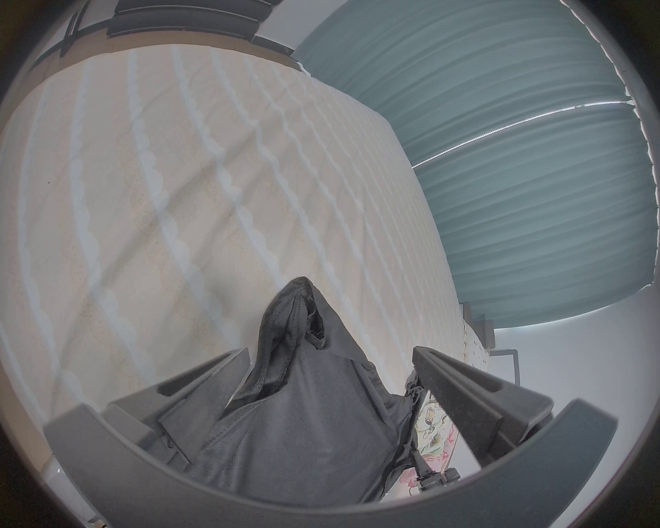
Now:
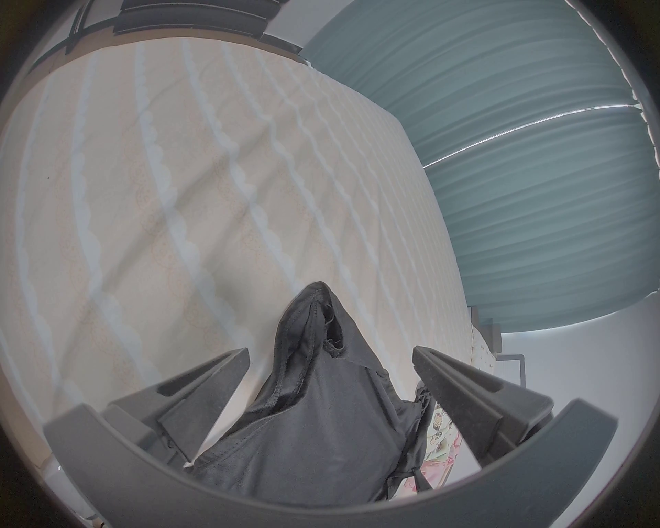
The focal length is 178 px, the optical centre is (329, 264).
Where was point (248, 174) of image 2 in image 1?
[234, 177]
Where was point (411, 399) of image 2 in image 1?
[401, 393]
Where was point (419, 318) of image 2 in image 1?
[406, 313]
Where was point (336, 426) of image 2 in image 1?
[322, 417]
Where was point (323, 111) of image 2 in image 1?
[310, 114]
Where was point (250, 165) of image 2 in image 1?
[236, 169]
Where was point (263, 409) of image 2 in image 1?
[249, 396]
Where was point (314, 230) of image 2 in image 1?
[298, 229]
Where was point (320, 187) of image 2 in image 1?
[304, 187]
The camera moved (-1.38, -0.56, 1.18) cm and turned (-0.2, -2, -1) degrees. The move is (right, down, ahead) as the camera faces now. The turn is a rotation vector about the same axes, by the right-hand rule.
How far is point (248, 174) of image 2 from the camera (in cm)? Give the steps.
Same point in image 1: (234, 177)
Lens distortion: too large to triangulate
Depth by eye ~ 16.9 cm
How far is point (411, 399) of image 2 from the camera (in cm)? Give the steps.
Same point in image 1: (401, 393)
Lens distortion: too large to triangulate
Depth by eye ~ 32.2 cm
